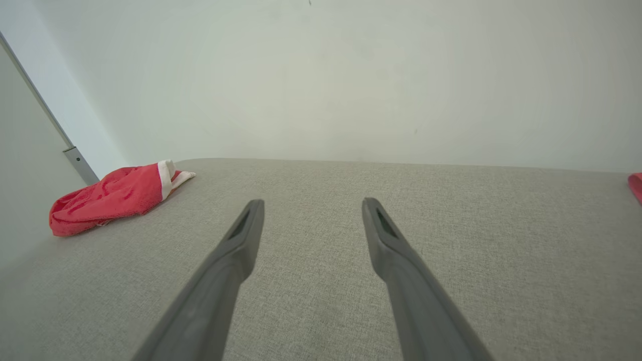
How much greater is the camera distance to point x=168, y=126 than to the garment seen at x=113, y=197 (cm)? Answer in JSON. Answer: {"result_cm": 42.1}
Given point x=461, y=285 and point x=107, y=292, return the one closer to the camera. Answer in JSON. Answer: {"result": "point x=461, y=285"}
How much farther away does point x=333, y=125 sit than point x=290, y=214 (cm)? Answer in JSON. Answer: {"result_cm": 25.8}
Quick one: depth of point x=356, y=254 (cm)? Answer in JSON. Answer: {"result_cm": 21.1}
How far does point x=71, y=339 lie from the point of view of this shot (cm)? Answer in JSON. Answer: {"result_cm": 20.0}
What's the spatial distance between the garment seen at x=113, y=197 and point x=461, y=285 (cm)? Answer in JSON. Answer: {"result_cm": 44.0}
